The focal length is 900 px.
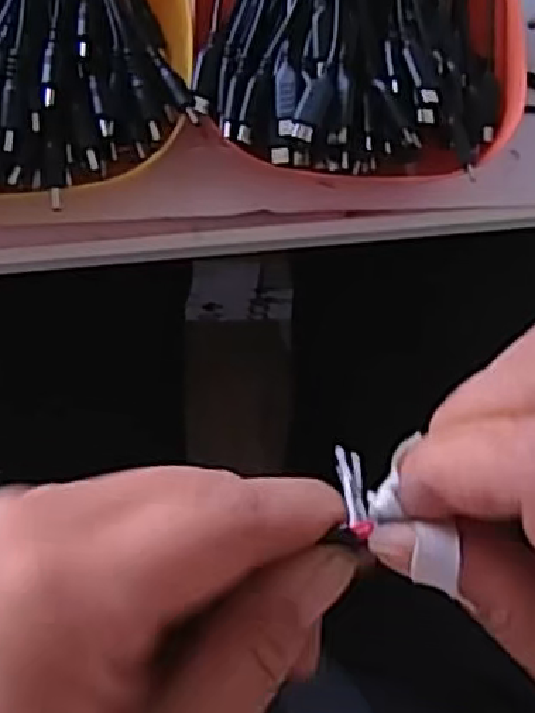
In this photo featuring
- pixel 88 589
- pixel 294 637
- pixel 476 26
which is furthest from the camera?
pixel 476 26

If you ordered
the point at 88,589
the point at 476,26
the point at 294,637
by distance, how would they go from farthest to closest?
the point at 476,26
the point at 294,637
the point at 88,589

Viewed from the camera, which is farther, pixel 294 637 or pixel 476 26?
pixel 476 26

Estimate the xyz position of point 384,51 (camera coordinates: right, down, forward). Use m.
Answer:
(0.047, -0.122, 0.353)

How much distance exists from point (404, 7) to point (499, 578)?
249 millimetres

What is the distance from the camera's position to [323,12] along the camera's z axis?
1.139 ft

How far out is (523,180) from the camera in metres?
0.391

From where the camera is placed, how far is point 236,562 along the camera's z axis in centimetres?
18.9

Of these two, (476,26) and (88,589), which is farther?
(476,26)

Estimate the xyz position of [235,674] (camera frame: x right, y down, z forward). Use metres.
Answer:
(-0.007, 0.063, 0.192)

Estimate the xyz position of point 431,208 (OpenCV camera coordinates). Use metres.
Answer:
(0.069, -0.064, 0.384)

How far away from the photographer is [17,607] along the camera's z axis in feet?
0.550

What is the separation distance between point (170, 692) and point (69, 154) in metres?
0.211

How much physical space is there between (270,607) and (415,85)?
8.83 inches

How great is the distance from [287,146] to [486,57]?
0.327ft

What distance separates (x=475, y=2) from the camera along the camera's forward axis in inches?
14.89

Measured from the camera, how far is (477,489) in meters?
0.176

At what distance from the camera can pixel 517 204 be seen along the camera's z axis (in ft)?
1.274

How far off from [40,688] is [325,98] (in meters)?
0.238

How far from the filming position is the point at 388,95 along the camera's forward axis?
1.133ft

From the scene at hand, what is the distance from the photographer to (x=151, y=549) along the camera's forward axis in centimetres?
17.8

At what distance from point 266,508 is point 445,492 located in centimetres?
3.7
